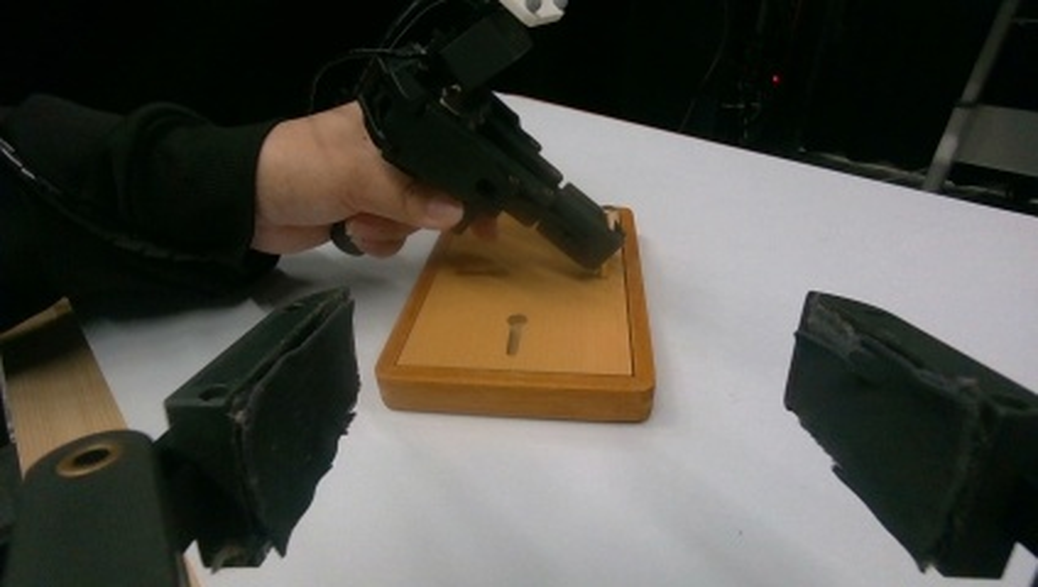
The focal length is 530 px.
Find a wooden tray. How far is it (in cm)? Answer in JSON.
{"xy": [520, 341], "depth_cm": 24.6}
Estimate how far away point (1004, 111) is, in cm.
135.0
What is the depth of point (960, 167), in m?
1.692
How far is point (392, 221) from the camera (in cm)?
28.3
